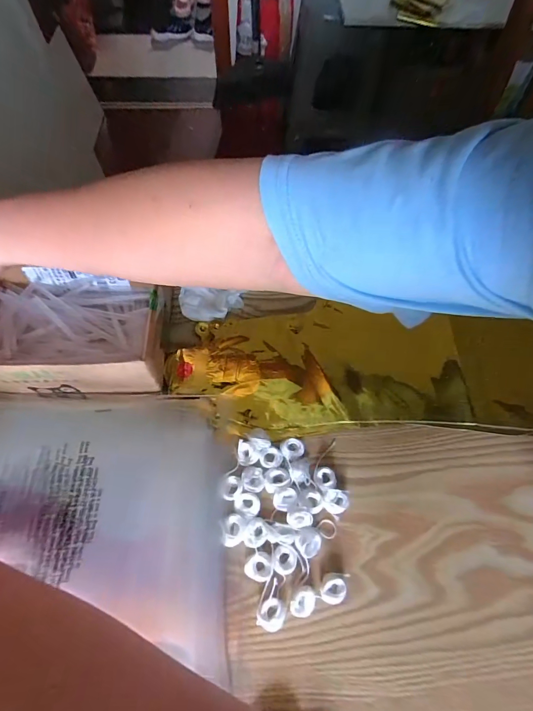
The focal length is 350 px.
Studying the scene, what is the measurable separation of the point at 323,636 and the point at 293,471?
0.401 ft

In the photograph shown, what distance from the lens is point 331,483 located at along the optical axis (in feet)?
0.989

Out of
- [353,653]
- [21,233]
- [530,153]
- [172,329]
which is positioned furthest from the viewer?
[172,329]

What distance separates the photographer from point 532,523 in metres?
0.308

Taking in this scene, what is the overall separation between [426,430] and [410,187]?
0.240 meters

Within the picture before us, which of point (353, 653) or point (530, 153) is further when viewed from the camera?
point (353, 653)

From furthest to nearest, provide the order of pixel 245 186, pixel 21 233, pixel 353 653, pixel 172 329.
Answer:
pixel 172 329
pixel 353 653
pixel 21 233
pixel 245 186

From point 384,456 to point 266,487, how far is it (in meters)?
0.114

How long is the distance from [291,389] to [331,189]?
0.199 metres

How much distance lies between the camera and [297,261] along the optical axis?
210mm

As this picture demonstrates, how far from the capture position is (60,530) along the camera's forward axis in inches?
10.92

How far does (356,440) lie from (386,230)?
0.211m

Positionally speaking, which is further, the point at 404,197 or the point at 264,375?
the point at 264,375

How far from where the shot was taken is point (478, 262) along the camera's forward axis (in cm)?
17.3

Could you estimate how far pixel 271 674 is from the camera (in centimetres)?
25.7

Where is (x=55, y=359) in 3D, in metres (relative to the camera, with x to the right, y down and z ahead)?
(-0.180, 0.004, 0.300)

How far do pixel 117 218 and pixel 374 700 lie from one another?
37.7 cm

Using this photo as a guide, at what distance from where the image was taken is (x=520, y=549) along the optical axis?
297 millimetres

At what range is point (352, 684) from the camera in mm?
257

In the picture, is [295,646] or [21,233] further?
[295,646]

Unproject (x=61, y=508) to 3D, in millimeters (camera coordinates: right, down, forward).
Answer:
(-165, 124, 284)

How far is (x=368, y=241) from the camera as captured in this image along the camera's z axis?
18.6cm

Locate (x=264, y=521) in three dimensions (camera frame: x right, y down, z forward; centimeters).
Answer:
(-0.2, 13.8, 29.3)
